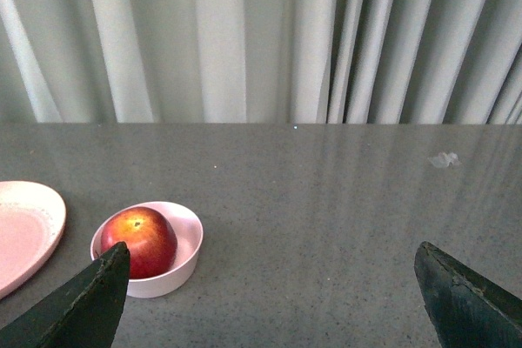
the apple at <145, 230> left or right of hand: left
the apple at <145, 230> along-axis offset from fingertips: 7.8 inches
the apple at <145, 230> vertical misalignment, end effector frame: down 6.1 inches
